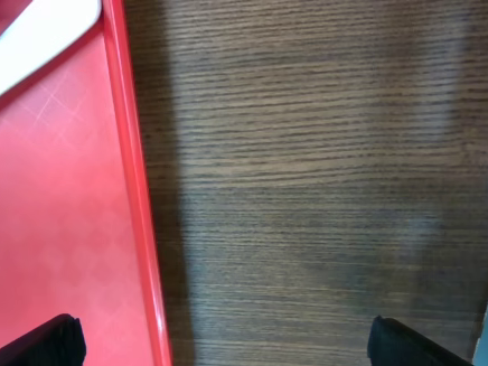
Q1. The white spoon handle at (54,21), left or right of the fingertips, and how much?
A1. Roughly 0.069 m to the left for the white spoon handle at (54,21).

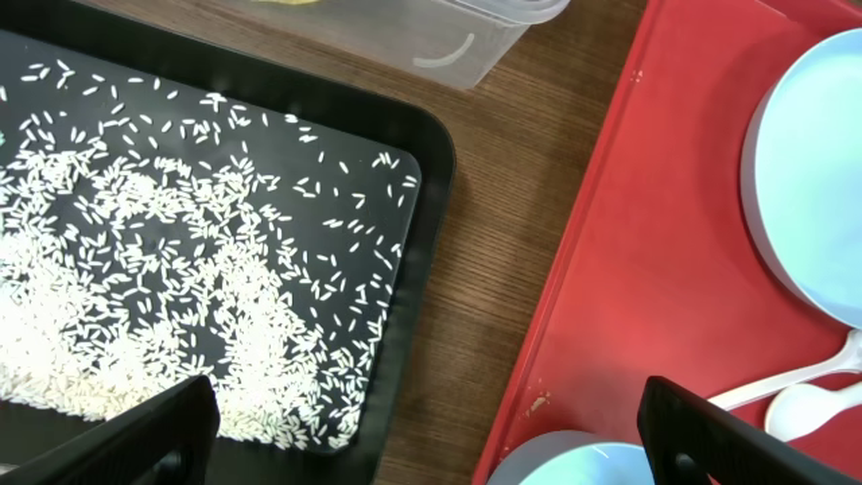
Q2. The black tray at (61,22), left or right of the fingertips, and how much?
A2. Roughly 0.167 m to the left for the black tray at (61,22).

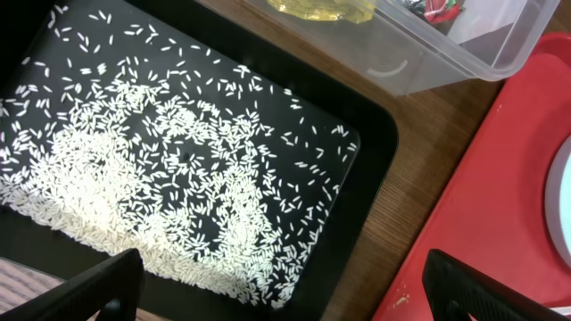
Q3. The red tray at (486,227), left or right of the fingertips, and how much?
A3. Roughly 0.188 m to the right for the red tray at (486,227).

